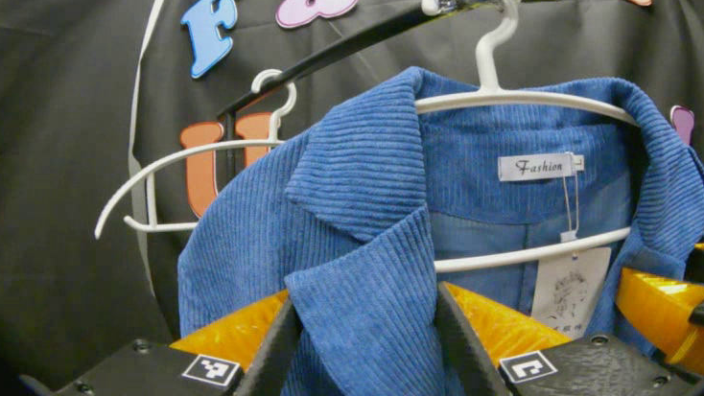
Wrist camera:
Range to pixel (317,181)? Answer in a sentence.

I'd estimate 0.126 m.

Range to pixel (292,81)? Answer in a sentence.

I'd estimate 0.273 m.

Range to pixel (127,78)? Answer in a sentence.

I'd estimate 0.595 m.

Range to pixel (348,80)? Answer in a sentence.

I'd estimate 0.568 m.

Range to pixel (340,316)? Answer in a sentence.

I'd estimate 0.113 m.

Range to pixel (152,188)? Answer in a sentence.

I'd estimate 0.222 m.

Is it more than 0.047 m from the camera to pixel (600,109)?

yep

